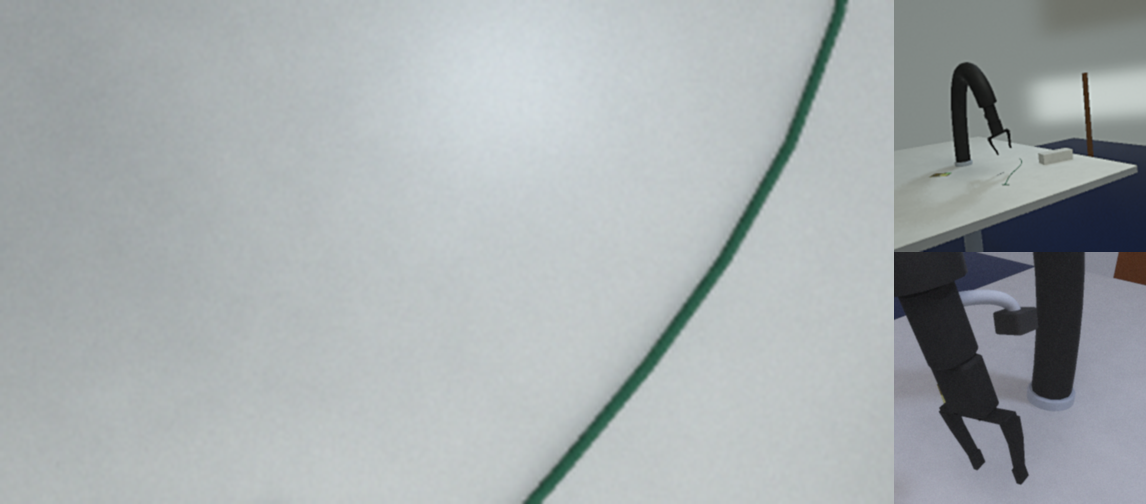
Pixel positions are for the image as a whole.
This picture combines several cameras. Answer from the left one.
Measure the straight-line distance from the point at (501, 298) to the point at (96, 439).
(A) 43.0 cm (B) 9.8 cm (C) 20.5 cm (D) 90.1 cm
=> B
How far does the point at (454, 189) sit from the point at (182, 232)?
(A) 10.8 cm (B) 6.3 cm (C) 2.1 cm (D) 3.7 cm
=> B
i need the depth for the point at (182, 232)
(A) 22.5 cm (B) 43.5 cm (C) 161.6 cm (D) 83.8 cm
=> A
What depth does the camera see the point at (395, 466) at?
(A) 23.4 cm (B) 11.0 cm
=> A
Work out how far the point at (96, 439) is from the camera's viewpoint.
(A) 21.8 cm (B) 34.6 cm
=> A
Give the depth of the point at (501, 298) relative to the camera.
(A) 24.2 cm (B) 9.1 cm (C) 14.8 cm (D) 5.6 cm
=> A
